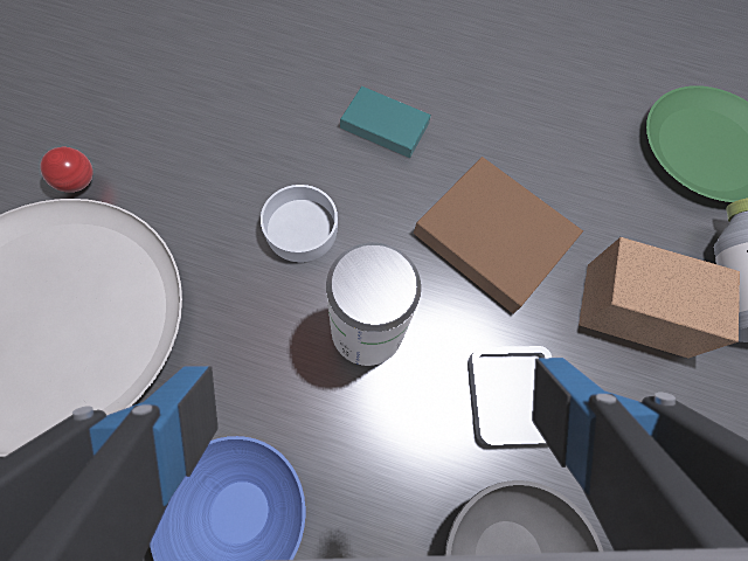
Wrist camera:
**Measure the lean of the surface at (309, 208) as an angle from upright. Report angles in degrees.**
90

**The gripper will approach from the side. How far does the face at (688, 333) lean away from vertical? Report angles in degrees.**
1

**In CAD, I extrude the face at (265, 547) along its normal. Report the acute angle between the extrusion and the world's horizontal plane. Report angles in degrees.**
42

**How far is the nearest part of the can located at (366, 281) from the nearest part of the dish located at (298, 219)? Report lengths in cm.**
5.3

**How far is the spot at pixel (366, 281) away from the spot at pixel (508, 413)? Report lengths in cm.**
18.8

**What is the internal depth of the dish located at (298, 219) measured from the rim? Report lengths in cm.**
2.3

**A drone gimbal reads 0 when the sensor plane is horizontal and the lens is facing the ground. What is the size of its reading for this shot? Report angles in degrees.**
22

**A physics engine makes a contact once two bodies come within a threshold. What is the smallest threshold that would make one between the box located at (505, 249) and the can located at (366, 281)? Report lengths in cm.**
7.2

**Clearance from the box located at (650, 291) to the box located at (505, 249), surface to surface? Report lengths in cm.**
2.5

